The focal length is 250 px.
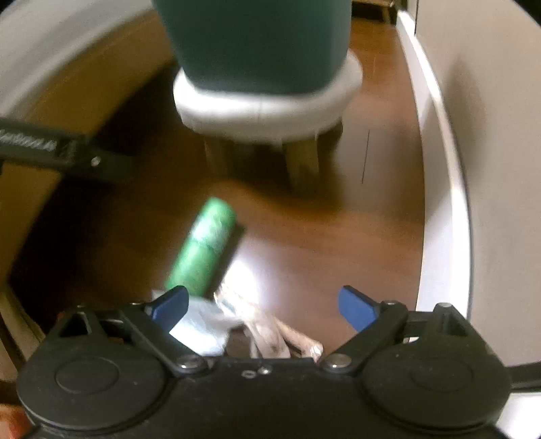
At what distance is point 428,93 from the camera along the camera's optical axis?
37.1 cm

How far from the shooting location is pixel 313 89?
9.67 inches

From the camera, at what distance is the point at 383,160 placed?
428 mm

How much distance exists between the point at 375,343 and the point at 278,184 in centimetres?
38.9

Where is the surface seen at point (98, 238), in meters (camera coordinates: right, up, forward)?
(-0.354, -0.016, 0.441)

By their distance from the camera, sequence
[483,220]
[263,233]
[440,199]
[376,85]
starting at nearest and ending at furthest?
[483,220] → [440,199] → [263,233] → [376,85]

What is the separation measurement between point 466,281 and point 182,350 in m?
0.238

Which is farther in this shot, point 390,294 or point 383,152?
point 383,152

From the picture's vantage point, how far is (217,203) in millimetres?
355

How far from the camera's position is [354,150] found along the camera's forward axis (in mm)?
448

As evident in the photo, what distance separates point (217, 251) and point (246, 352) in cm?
14.5

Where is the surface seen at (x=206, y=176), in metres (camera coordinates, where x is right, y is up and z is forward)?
(-0.118, 0.106, 0.469)

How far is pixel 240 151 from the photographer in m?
0.483

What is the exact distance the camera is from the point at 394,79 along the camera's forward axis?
0.551m

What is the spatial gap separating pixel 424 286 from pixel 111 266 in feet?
1.700

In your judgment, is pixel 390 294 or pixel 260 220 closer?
pixel 390 294

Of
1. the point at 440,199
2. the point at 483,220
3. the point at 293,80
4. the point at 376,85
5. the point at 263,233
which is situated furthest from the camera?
the point at 376,85

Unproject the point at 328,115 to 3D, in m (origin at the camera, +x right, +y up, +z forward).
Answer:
(0.072, 0.140, 0.275)

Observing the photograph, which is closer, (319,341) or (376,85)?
(319,341)

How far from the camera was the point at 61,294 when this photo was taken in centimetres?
39.2

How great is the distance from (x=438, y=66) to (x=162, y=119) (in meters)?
0.668

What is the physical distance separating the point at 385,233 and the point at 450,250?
0.148 meters

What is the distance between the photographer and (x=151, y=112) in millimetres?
623
